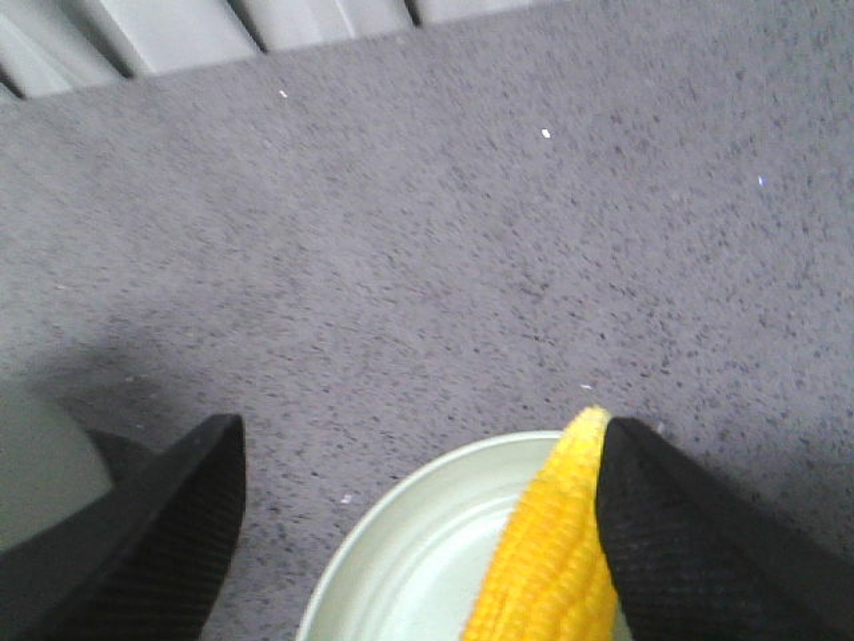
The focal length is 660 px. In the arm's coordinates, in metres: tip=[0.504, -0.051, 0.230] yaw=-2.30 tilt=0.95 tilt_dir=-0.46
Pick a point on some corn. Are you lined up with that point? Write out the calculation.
Corn: pixel (547, 588)
Spot straight below the gripper: (546, 574)
Error right in the image: about 0.000 m
Error up in the image: about -0.004 m
Image right, in the arm's axes = (cos(yaw), sin(yaw)) = (cos(-2.30), sin(-2.30)) = (-0.666, -0.746)
Image up, in the arm's axes = (-sin(yaw), cos(yaw)) = (0.746, -0.666)
Move = error right * image right + error up * image up = 0.000 * (-0.666, -0.746) + (-0.004) * (0.746, -0.666) = (-0.003, 0.003) m
New position = tip + move = (0.504, -0.051) + (-0.003, 0.003) = (0.501, -0.048) m
Length of the move = sqrt((-0.003)^2 + 0.003^2) = 0.004 m
Lined up (within 0.02 m)? 0.004 < 0.02, so yes
